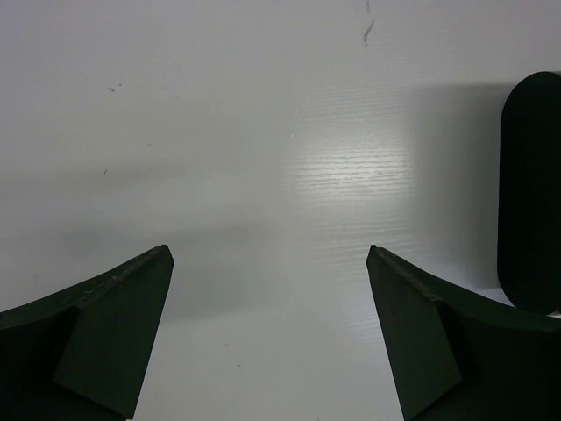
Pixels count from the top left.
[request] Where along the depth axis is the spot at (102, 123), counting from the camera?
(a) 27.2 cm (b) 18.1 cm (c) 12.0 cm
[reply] (a) 27.2 cm
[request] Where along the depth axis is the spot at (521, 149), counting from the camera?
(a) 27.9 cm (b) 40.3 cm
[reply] (a) 27.9 cm
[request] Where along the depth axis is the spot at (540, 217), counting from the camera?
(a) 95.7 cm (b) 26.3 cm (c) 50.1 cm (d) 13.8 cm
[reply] (b) 26.3 cm
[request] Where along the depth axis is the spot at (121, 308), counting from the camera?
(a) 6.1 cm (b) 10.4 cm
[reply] (b) 10.4 cm
